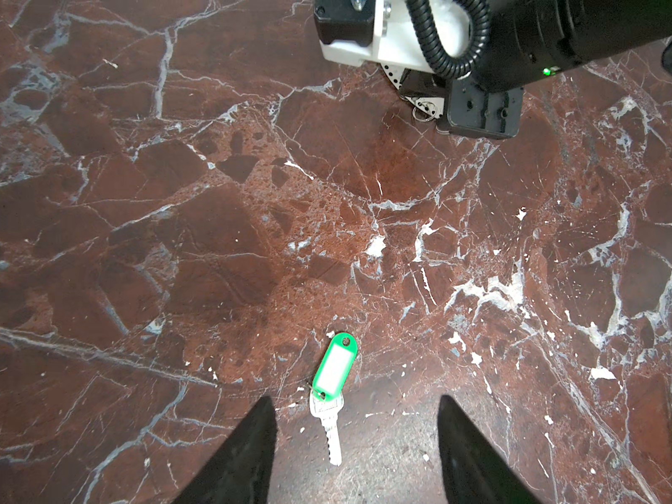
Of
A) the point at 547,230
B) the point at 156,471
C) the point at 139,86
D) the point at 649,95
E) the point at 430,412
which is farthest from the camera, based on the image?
the point at 649,95

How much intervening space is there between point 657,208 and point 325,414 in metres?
0.42

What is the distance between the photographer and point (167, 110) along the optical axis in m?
0.24

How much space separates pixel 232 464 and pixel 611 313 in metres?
0.36

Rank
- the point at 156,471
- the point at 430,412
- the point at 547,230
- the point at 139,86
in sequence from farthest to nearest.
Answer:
the point at 547,230, the point at 139,86, the point at 430,412, the point at 156,471

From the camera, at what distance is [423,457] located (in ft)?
0.70

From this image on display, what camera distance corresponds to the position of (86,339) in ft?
0.66

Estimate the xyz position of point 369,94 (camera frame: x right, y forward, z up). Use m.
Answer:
(0.033, 0.274, 0.144)

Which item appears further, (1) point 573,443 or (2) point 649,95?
(2) point 649,95

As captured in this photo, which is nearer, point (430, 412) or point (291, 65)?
point (430, 412)

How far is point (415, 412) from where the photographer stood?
0.722 feet

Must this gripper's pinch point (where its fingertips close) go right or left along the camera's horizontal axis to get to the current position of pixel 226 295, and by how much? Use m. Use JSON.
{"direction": "left", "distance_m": 0.088}

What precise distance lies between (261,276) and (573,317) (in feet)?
0.95

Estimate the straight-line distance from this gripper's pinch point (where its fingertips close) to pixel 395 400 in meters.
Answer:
0.14

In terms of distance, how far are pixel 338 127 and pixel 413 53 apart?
0.370 ft

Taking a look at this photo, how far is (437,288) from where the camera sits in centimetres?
24.3

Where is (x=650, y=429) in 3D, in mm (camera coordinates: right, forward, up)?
(296, 244, -156)

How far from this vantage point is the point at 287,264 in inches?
9.05

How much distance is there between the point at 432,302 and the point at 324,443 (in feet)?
0.43

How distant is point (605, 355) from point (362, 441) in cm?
24.6

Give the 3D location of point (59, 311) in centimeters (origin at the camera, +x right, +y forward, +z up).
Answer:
(-18.4, 20.3, -3.7)

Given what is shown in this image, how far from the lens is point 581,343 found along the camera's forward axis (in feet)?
0.83

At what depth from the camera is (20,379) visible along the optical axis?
19.3 cm

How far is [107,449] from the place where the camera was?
0.19 meters

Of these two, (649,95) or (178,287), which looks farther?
(649,95)

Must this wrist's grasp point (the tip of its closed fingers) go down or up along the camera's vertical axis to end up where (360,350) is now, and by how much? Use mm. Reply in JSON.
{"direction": "down", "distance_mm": 23}

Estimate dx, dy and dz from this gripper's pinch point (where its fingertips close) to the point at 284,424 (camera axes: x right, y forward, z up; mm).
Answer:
(-43, 112, -65)
